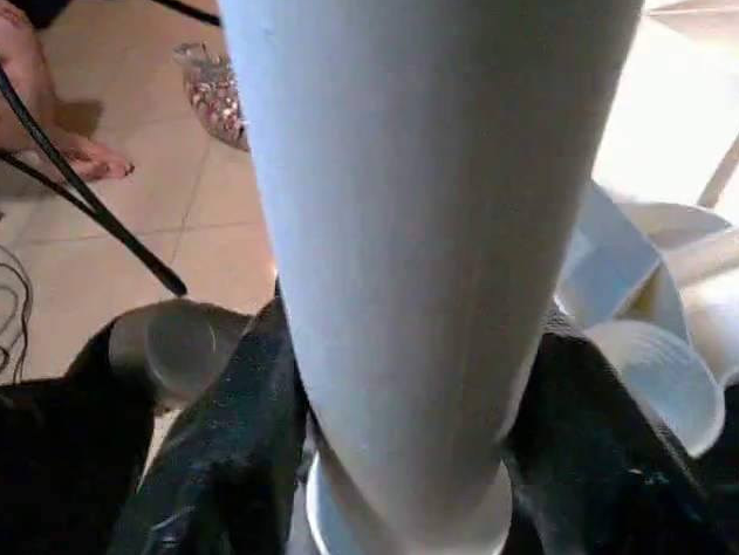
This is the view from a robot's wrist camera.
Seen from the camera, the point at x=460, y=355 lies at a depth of 6.1 centimetres.
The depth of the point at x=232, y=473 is 6.0 centimetres.
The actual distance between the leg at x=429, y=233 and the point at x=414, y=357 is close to 1.9 centimetres.
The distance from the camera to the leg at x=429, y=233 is 4.8 centimetres.
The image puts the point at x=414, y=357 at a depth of 6.0 centimetres.
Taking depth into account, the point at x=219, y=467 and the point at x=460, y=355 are 3.5 centimetres apart.
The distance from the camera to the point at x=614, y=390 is 7.1 centimetres.
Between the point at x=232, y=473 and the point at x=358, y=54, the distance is 5.2 centimetres.
